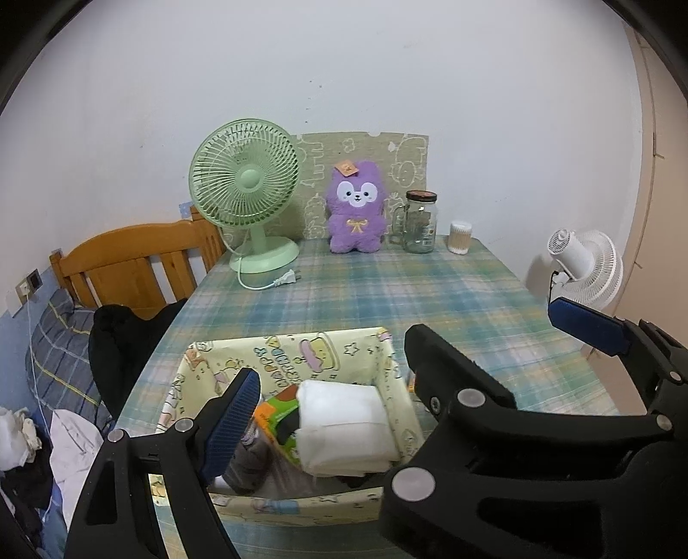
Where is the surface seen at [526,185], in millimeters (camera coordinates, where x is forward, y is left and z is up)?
(614, -546, 352)

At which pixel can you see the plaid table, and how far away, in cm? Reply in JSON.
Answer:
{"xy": [388, 292], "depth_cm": 47.4}

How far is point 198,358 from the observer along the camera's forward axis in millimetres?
225

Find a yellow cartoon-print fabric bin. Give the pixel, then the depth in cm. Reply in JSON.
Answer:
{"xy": [296, 352], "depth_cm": 24.3}

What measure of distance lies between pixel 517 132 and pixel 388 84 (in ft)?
1.287

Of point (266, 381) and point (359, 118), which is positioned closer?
point (266, 381)

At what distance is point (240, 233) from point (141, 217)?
0.356 meters

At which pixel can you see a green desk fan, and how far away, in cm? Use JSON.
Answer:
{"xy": [244, 194], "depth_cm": 41.9}

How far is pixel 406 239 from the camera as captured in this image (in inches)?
23.78

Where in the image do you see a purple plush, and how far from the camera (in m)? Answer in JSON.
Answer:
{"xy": [357, 206], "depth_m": 0.564}

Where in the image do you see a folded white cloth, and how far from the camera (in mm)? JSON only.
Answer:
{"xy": [345, 425], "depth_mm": 179}

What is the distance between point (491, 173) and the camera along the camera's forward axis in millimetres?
603

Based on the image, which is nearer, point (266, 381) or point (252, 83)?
point (266, 381)

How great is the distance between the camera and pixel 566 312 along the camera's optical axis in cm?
11.4

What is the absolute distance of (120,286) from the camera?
0.702m

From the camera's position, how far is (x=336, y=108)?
1.677 ft

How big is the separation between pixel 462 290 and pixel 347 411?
0.375 meters

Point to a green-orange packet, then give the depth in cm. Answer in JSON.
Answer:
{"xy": [275, 413], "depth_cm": 21.0}

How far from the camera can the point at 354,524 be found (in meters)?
0.168

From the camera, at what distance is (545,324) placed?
37.6cm

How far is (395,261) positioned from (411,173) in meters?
0.252

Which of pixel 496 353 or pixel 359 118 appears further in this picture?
pixel 359 118

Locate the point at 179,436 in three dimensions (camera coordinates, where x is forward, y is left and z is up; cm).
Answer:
(6.3, 5.2, -4.3)
